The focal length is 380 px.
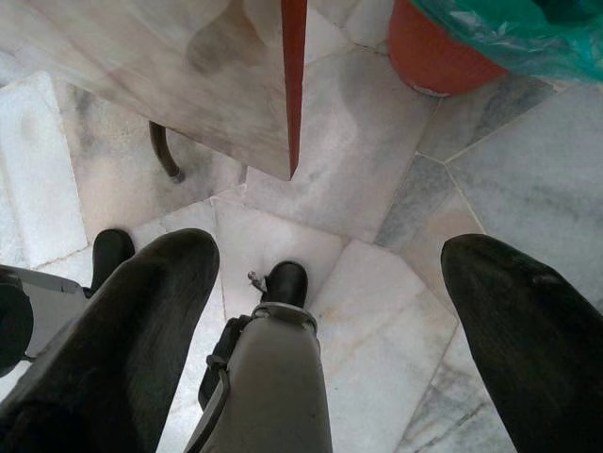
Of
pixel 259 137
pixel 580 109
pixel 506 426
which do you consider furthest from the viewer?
pixel 580 109

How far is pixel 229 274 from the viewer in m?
0.632

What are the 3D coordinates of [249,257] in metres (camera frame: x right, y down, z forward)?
(-0.086, 0.056, 0.630)

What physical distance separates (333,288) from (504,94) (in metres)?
0.417

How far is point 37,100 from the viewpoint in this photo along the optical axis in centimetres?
63.1

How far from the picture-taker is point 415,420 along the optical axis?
633 millimetres

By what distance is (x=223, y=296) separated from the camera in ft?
2.085

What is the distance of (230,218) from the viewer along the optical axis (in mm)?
627

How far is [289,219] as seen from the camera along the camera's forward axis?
0.625 m

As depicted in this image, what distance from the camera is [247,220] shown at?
0.626 metres

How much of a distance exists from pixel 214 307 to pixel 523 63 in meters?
0.541

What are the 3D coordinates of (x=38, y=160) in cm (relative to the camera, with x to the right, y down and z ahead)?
(-44.4, -10.6, 63.5)

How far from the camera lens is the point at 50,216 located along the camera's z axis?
25.14 inches

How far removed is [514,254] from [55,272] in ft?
2.405

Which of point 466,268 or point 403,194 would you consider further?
point 403,194

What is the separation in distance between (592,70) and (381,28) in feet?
1.134

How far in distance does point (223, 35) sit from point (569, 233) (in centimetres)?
67.1

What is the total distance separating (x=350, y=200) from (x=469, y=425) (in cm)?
42.6

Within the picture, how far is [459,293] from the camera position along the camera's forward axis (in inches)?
3.71

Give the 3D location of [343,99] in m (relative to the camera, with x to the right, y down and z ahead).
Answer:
(0.070, -0.201, 0.615)

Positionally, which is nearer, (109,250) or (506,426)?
(506,426)

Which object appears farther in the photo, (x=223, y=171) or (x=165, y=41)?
(x=223, y=171)

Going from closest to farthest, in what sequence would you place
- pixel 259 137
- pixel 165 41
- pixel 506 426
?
pixel 506 426, pixel 165 41, pixel 259 137
